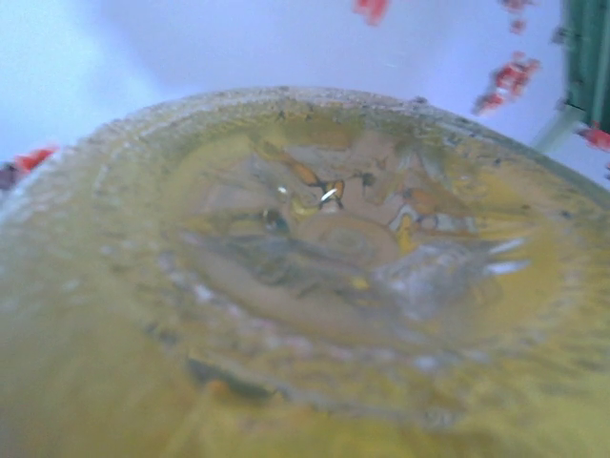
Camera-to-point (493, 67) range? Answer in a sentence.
The depth of point (493, 67) is 54.8 centimetres.
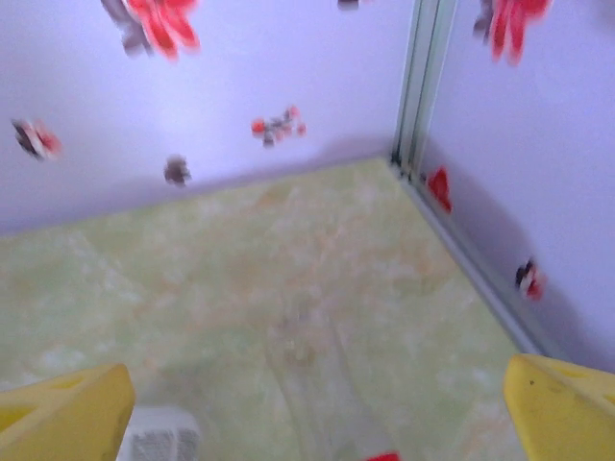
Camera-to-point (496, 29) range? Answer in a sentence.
The depth of point (496, 29) is 34.5 centimetres.
